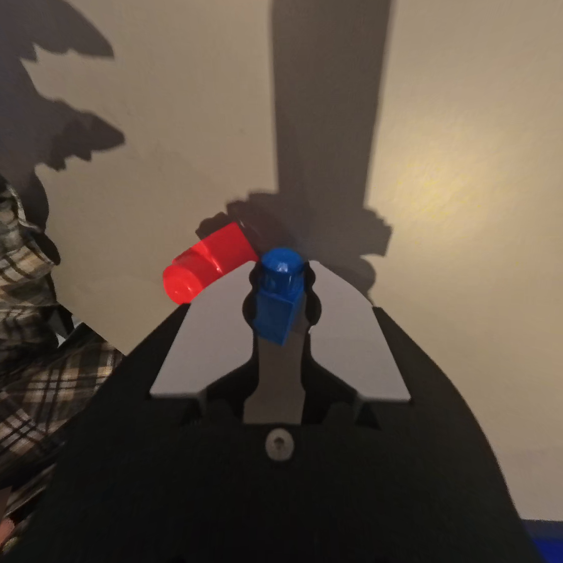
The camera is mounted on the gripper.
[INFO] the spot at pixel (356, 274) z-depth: 14.8 centimetres.
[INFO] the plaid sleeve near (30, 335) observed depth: 32.7 centimetres.
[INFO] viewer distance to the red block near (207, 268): 12.8 centimetres.
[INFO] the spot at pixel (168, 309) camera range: 23.5 centimetres.
